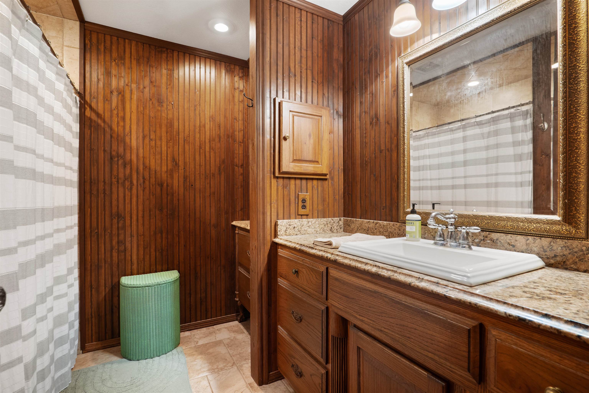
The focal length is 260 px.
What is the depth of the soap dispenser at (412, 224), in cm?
133.7
